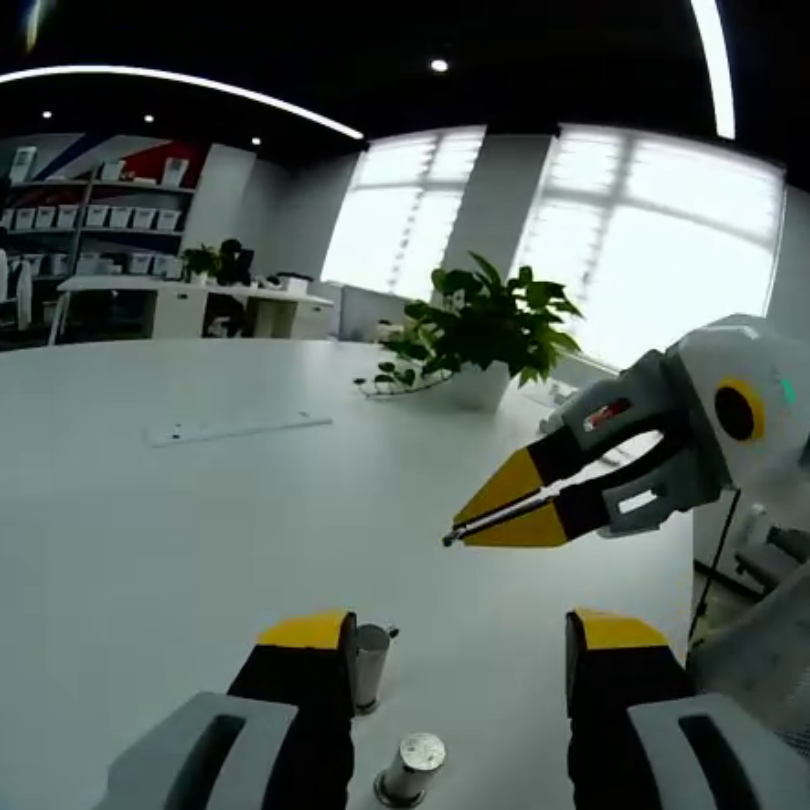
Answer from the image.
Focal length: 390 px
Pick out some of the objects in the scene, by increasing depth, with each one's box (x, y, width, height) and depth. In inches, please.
silver metal cylinder: [353, 623, 38, 90]; 6.7 in
green potted plant: [371, 252, 210, 159]; 32.5 in
white desk: [49, 276, 286, 68]; 80.2 in
green potted plant: [181, 245, 40, 40]; 92.5 in
white storage bin: [155, 208, 26, 24]; 118.6 in

